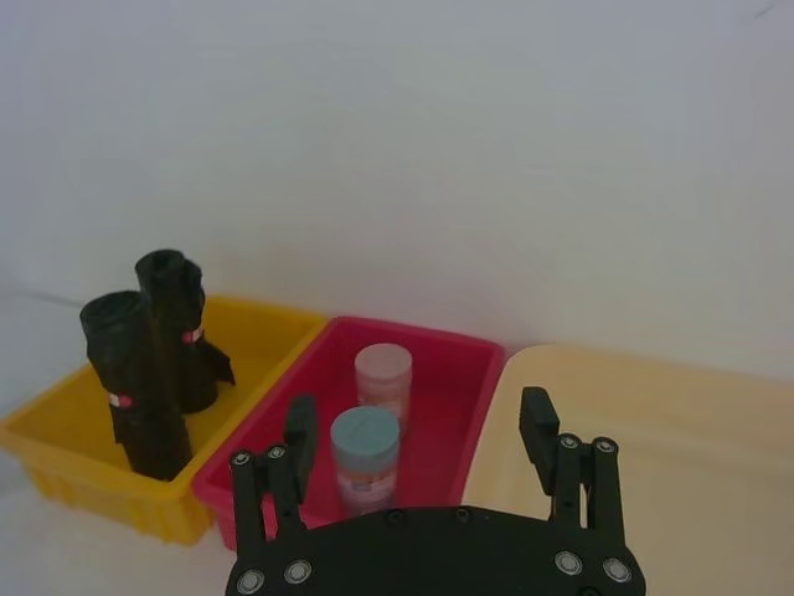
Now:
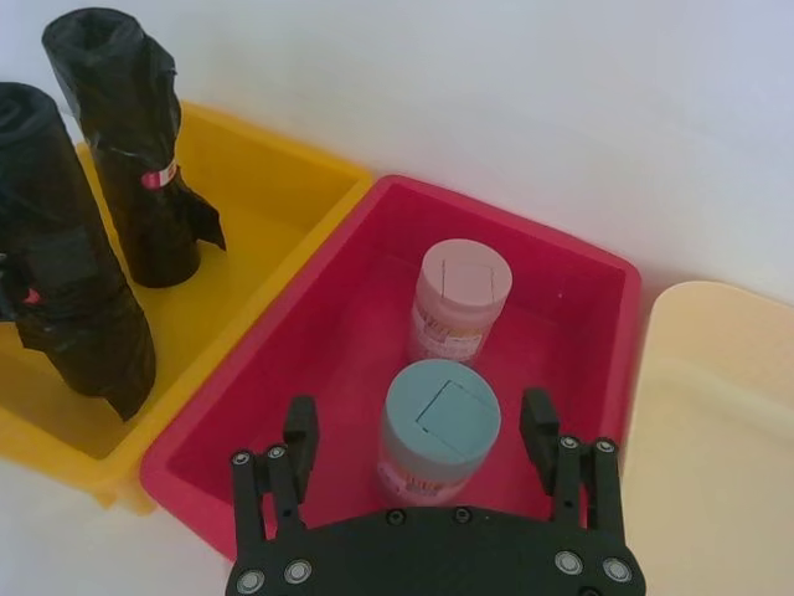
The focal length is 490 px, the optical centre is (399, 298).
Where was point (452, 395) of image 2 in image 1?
[370, 422]
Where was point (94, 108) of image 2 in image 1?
[159, 299]
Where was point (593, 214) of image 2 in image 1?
[467, 317]
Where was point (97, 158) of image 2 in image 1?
[160, 327]
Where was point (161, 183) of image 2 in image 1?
[194, 339]
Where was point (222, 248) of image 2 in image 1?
[233, 384]
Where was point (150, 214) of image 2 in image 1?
[187, 359]
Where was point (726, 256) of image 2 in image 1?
[551, 327]
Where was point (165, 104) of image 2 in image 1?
[196, 292]
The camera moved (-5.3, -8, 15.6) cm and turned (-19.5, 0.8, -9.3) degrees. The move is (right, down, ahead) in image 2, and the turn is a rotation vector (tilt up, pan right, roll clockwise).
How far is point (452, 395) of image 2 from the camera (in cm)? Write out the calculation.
Same point in image 1: (370, 422)
Lens distortion: small
With the camera's turn undone = (370, 422) rotated by (19.5, -0.8, 9.3) degrees = (358, 247)
Disparity in y = 247 − 395 = -148 px
Pixels from centre = 247 − 298 = -51 px
Depth = (focal length × move down − pixels from centre × move ahead) / disparity = (490 × (-8) − (-51) × 15.6) / (-148) = (-3920 − (-795.6)) / (-148) = -3124.4 / (-148) = 21.1 cm
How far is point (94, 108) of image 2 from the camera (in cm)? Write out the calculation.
Same point in image 1: (159, 299)
Lens distortion: small
With the camera's turn undone = (159, 299) rotated by (19.5, -0.8, 9.3) degrees = (150, 81)
Disparity in x = 150 − 94 = 56 px
Pixels from centre = 150 − 399 = -249 px
Depth = (focal length × move right − pixels from centre × move ahead) / disparity = (490 × (-5.3) − (-249) × 15.6) / 56 = (-2597 − (-3884.4)) / 56 = 1287.4 / 56 = 23.0 cm
